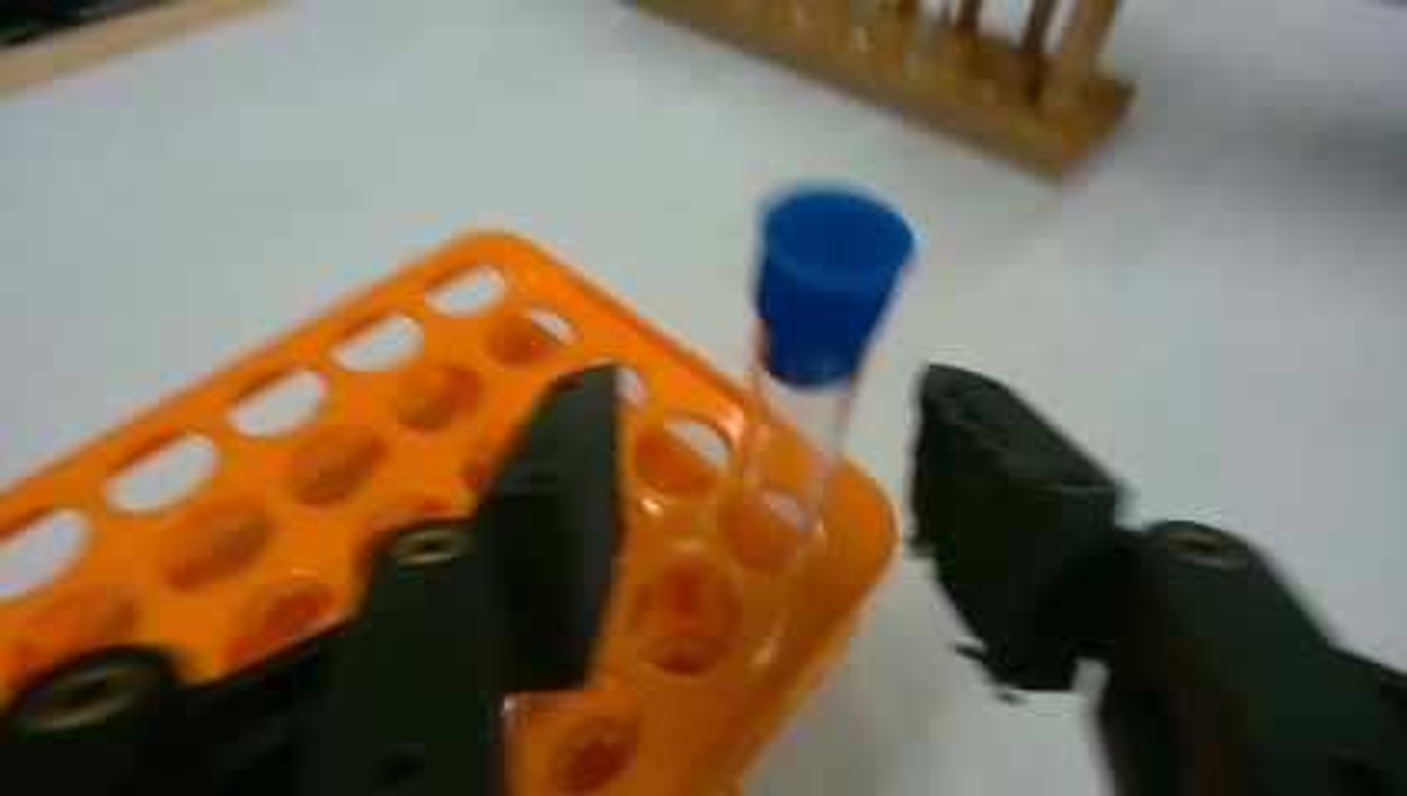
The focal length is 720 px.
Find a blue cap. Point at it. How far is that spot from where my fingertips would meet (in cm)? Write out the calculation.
Where the fingertips would meet: at (765, 447), depth ≈ 11.4 cm
Blue cap: at (837, 240), depth ≈ 7.5 cm
Ahead = object depth - fingertip depth = 7.5 - 11.4 = -3.9 cm
Right of the fingertips ≈ 0.4 cm
Down from the fingertips ≈ -2.4 cm
Total distance = sqrt(ahead^2 + right^2 + down^2) = sqrt((-3.9)^2 + 0.4^2 + (-2.4)^2) = 4.6 cm
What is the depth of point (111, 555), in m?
0.121
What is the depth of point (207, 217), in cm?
25.5
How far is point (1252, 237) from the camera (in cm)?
25.5
